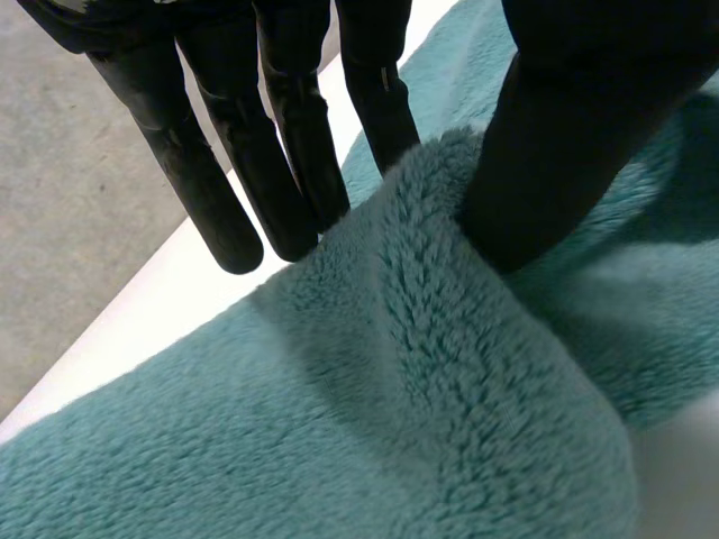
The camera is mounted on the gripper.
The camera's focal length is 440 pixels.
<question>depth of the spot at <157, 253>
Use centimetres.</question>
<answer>59.0cm.</answer>
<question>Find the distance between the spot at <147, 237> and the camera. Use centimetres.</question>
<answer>59.2cm.</answer>
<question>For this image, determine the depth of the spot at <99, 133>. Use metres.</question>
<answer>0.540m.</answer>
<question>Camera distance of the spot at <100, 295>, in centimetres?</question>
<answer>57.7cm.</answer>
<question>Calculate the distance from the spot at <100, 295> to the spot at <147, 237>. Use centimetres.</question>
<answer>9.7cm.</answer>
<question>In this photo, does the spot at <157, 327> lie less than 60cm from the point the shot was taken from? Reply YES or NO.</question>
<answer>YES.</answer>
